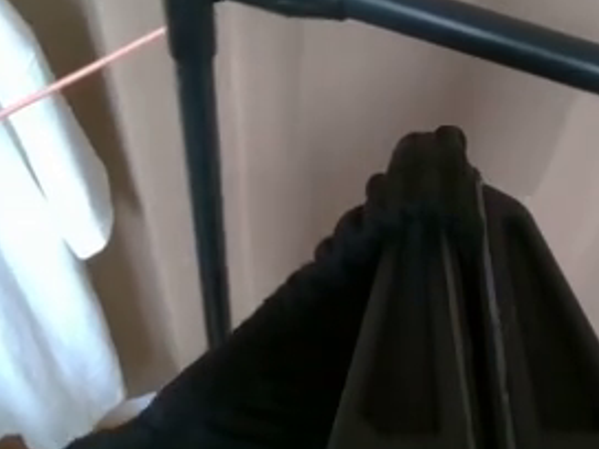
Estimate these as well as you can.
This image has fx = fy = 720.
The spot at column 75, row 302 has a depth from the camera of 89 centimetres.
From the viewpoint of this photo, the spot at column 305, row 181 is 82 centimetres away.
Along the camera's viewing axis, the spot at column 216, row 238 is 44 centimetres out.
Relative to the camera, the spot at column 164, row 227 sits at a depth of 92 centimetres.
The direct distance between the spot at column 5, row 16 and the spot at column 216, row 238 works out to 32 centimetres.
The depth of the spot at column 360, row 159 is 75 centimetres.
